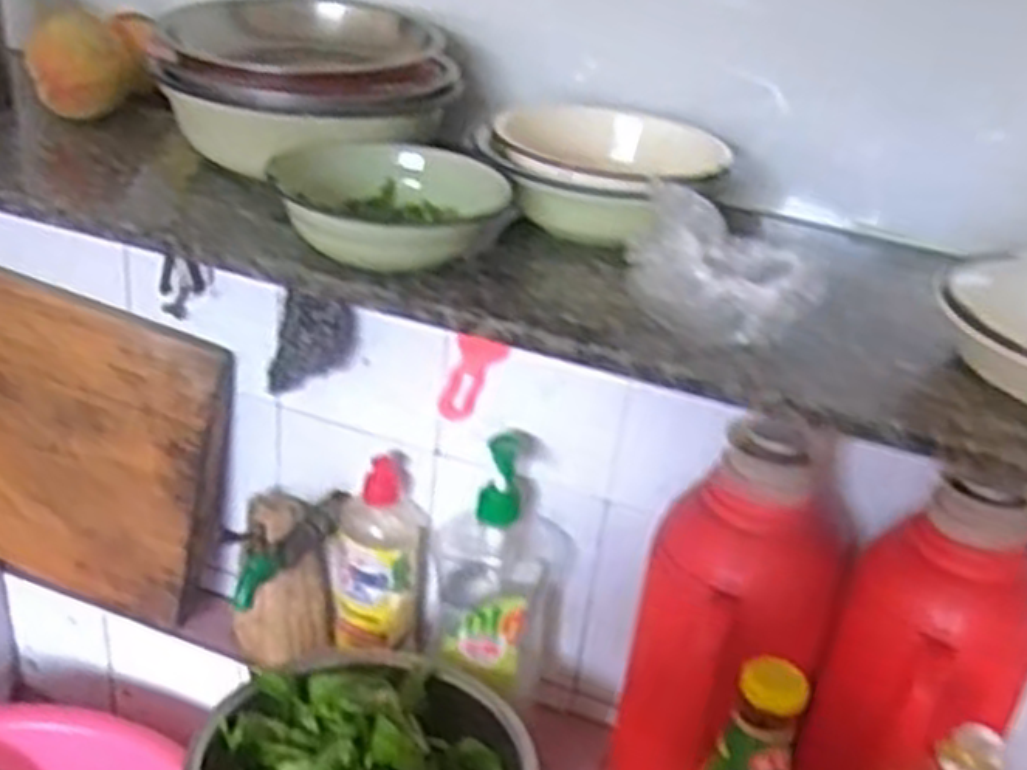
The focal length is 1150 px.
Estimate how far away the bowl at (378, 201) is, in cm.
72.1
